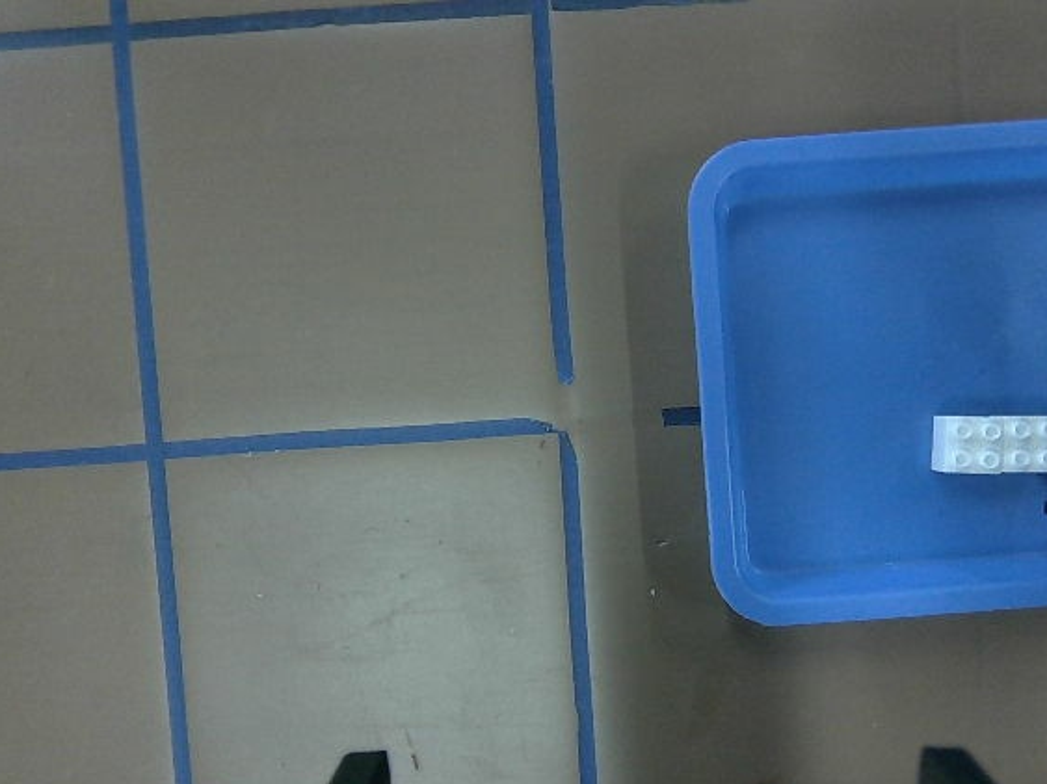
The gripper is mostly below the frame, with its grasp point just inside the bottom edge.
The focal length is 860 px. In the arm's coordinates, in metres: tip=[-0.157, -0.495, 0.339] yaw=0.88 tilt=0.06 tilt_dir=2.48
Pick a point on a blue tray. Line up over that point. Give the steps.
Blue tray: at (899, 277)
Spot straight below the gripper: (615, 518)
Offset right in the picture: about 0.165 m
Offset up in the picture: about 0.140 m
Picture right, in the arm's axes = (cos(yaw), sin(yaw)) = (cos(0.88), sin(0.88)) = (0.637, 0.771)
Picture up, in the arm's axes = (-sin(yaw), cos(yaw)) = (-0.771, 0.637)
Move = offset right * picture right + offset up * picture up = 0.165 * (0.637, 0.771) + 0.140 * (-0.771, 0.637) = (-0.003, 0.216) m
Target = tip + move = (-0.157, -0.495) + (-0.003, 0.216) = (-0.160, -0.279) m
Length of the move = sqrt((-0.003)^2 + 0.216^2) = 0.216 m
Lined up before moving (within 0.02 m)? 0.216 >= 0.02, so no
